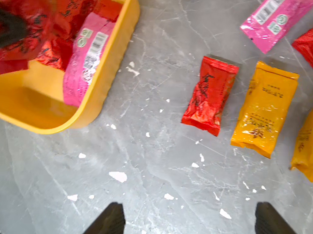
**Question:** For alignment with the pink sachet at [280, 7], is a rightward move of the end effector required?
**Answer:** Yes.

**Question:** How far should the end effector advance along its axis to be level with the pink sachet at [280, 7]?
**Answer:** 25.0 cm.

